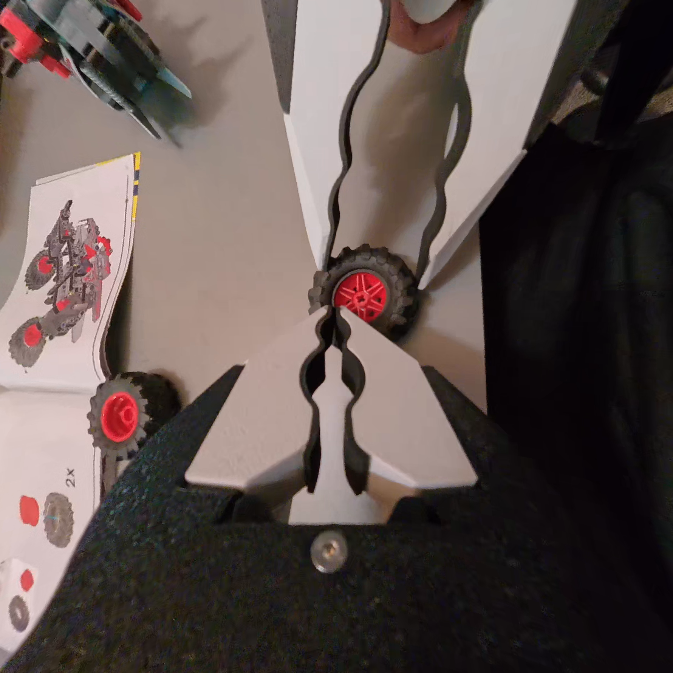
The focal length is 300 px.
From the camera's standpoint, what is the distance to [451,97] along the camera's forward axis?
174 mm

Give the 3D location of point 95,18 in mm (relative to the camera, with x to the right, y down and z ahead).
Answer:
(-126, -166, 160)

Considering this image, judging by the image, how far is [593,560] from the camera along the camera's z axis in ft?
0.495

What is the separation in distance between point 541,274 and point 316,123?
0.161 metres

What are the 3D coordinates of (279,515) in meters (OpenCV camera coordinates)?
(-0.032, 0.098, 0.164)

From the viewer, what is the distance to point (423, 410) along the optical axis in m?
0.082

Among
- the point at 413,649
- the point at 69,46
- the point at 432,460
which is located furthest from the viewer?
the point at 69,46

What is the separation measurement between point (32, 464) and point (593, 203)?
16.76 inches

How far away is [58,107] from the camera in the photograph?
0.925 feet

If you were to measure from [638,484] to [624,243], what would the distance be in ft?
0.383

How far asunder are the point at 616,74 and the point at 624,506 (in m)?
0.364

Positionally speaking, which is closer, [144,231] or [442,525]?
[442,525]

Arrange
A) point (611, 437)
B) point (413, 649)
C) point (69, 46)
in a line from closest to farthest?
point (413, 649) → point (611, 437) → point (69, 46)

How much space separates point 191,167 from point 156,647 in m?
0.263

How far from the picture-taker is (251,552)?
4.9 centimetres

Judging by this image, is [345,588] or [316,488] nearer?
[345,588]

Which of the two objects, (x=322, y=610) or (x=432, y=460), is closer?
(x=322, y=610)

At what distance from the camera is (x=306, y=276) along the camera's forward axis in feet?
0.618

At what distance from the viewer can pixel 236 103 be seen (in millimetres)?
220

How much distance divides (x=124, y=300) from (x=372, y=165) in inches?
8.01

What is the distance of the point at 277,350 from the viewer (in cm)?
10.4

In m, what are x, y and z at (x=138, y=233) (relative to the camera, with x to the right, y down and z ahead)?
(-0.154, -0.079, 0.234)

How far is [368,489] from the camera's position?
0.072m
